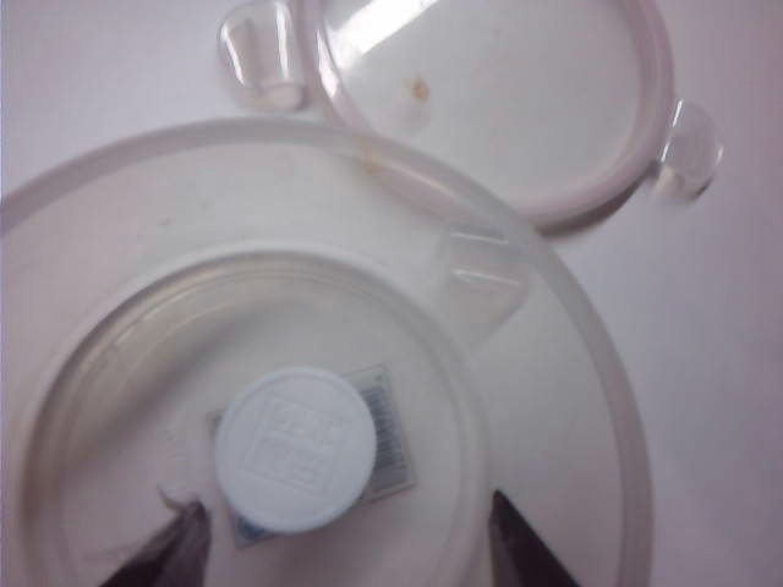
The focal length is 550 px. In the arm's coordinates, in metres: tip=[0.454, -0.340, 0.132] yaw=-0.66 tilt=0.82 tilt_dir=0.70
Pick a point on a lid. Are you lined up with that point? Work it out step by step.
Lid: at (545, 98)
Where the gripper would land if lowered straight down: (336, 509)
Error right in the picture ≈ 0.083 m
Error up in the picture ≈ 0.151 m
Picture right, in the arm's axes = (cos(yaw), sin(yaw)) = (cos(-0.66), sin(-0.66)) = (0.790, -0.613)
Picture up, in the arm's axes = (-sin(yaw), cos(yaw)) = (0.613, 0.790)
Move = error right * picture right + error up * picture up = 0.083 * (0.790, -0.613) + 0.151 * (0.613, 0.790) = (0.158, 0.068) m
Target = tip + move = (0.454, -0.340) + (0.158, 0.068) = (0.612, -0.272) m
Length of the move = sqrt(0.158^2 + 0.068^2) = 0.172 m
Lined up (within 0.02 m)? 0.172 >= 0.02, so no
